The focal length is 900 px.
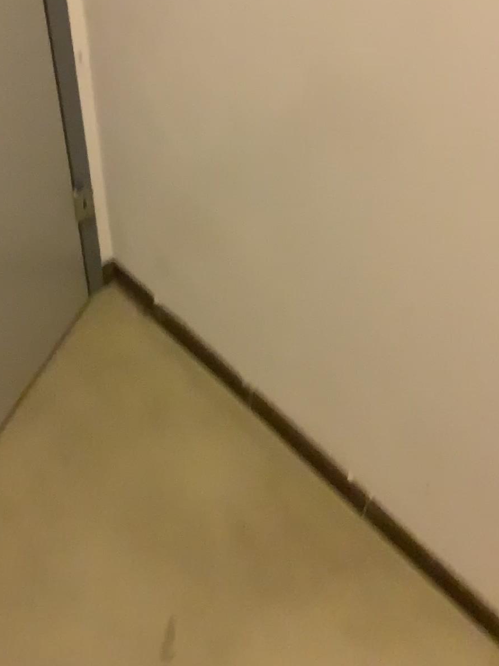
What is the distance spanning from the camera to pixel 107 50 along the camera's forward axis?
1229 mm

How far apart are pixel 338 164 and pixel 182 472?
0.64 metres

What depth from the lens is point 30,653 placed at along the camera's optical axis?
4.17 feet

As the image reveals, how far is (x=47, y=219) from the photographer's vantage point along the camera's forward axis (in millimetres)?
1415

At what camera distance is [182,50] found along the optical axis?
3.61 feet

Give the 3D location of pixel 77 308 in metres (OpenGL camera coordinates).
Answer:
(-0.31, 0.05, -1.63)

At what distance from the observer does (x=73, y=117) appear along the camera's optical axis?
1.36 m

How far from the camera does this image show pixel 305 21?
91cm

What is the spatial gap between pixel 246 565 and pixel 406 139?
2.38 ft

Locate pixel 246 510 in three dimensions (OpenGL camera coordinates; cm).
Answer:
(-1, -27, -141)

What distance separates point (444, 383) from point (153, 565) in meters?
0.54

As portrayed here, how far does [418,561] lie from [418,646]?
0.11 metres

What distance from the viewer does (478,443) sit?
43.3 inches

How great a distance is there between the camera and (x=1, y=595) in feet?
4.33

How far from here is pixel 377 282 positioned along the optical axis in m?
1.07

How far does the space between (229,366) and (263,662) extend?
0.45 meters

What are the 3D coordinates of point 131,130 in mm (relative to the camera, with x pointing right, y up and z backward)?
(-173, 298, -1310)

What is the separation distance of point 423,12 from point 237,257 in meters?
0.56
